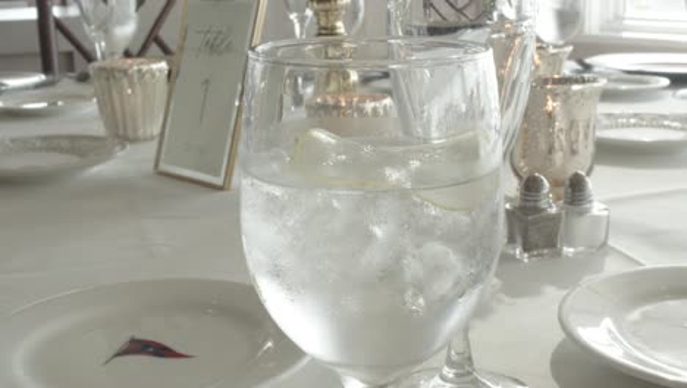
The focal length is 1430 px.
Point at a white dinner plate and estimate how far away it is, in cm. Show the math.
Pixel: (633, 84)
Edge pixels: (604, 85), (670, 83)
Size in the image = √((670 - 604)² + (85 - 83)²) = 66 px
True size ≈ 8.7 cm
Depth = focal length · true size / size in the image = 1430 · 8.7 / 66 = 188.5 cm
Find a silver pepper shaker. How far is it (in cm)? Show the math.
Pixel: (533, 221)
Edge pixels: (530, 260), (536, 174)
Size in the image = √((536 - 530)² + (260 - 174)²) = 86 px
True size ≈ 6.8 cm
Depth = focal length · true size / size in the image = 1430 · 6.8 / 86 = 113.1 cm
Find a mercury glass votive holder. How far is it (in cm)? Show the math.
Pixel: (558, 130)
Edge pixels: (542, 174), (577, 75)
Size in the image = √((577 - 542)² + (174 - 75)²) = 105 px
True size ≈ 9.0 cm
Depth = focal length · true size / size in the image = 1430 · 9.0 / 105 = 122.6 cm
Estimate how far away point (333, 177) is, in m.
0.81
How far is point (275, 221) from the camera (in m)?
0.82
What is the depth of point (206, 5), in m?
1.41
